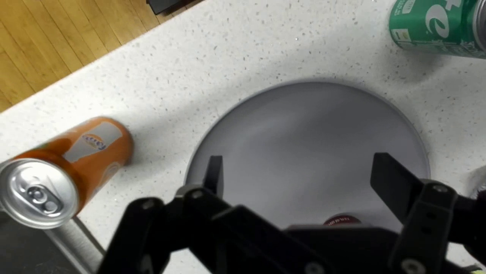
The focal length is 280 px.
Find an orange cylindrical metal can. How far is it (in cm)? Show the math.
Location: (81, 159)
Edges: (50, 139), (83, 207)
Apparent span = sqrt((83 - 50)^2 + (207 - 139)^2) = 76 px
True span: about 5.7 cm
Distance = focal length * true span / apparent span = 280 * 5.7 / 76 = 21.0 cm
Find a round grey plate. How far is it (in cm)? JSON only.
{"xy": [303, 125], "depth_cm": 28.4}
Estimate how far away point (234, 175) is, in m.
0.30
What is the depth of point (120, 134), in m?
0.27
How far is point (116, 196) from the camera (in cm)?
30.8
